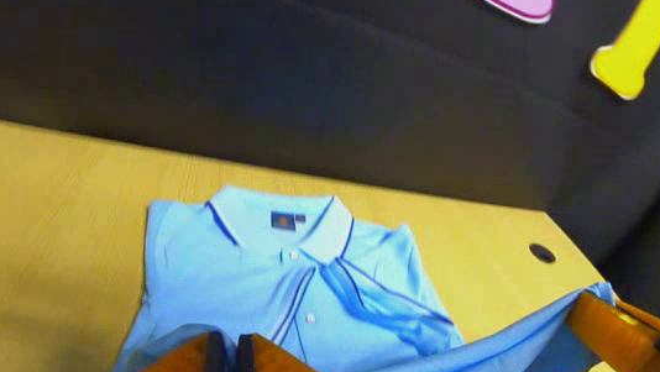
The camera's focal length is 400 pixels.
Question: How far off is the light blue polo shirt at x=297, y=292 from whoever took this picture?
Answer: 33.6 centimeters

Question: Give me the direct distance from the light blue polo shirt at x=297, y=292 to pixel x=371, y=142.
Answer: 24.1 centimeters

Question: how far pixel x=439, y=339 from pixel x=40, y=309
Answer: 31.9 centimeters

Question: If I drew a straight line from pixel x=445, y=153 to pixel x=15, y=221, how long would it be?
Answer: 51.9 centimeters

Question: Which object lies further away from the lens, pixel x=220, y=71 or pixel x=40, y=309?
Answer: Pixel x=220, y=71

Question: When you look at this photo, can you tell me which of the two, pixel x=445, y=153 or pixel x=439, y=339, is positioned farther away from the camera that took it?
Answer: Pixel x=445, y=153

